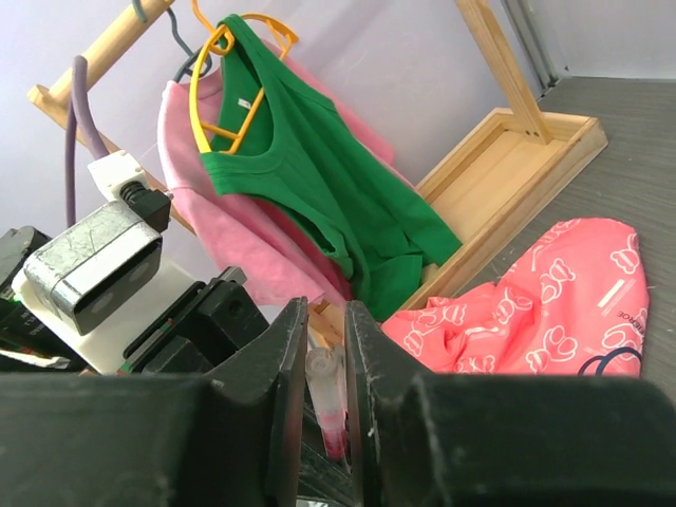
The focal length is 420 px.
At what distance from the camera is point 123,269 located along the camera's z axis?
0.152 metres

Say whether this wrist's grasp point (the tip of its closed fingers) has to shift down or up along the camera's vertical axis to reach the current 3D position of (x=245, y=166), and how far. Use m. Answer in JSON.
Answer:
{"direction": "up", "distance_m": 0.119}

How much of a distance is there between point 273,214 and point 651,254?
0.467 m

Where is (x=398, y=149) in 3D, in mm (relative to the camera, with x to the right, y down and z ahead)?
(136, -223, 849)

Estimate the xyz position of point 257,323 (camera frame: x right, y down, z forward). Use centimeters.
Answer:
(-3.6, 3.1, 19.9)

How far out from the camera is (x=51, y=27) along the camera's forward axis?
58.6cm

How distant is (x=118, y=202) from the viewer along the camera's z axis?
157 millimetres

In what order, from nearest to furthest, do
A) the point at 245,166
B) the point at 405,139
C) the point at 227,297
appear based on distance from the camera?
the point at 227,297 → the point at 245,166 → the point at 405,139

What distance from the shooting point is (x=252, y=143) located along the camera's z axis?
0.507 metres

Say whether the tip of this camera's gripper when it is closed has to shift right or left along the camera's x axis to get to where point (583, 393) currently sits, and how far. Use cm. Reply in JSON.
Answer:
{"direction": "right", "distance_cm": 2.2}

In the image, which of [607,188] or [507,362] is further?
[607,188]

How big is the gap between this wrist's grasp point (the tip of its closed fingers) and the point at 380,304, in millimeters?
552

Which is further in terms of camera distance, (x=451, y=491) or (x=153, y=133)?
(x=153, y=133)

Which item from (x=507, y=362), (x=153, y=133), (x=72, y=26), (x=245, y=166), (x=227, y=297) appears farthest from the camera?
(x=153, y=133)

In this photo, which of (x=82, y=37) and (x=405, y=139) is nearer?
(x=82, y=37)

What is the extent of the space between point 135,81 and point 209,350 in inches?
24.96

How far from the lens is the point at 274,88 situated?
564 millimetres

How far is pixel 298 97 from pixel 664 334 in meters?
0.539

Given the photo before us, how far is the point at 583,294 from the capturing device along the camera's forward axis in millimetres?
489

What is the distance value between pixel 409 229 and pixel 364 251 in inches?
3.33

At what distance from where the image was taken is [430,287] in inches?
25.04

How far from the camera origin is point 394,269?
2.328 ft

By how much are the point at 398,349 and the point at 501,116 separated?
831 mm

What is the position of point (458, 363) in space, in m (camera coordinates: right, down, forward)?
(0.155, 0.129, 0.507)

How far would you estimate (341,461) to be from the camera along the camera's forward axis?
0.186 m

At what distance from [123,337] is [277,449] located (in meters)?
0.139

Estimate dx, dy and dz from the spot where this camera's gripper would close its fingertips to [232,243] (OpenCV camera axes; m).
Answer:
(-0.111, -0.035, 0.322)
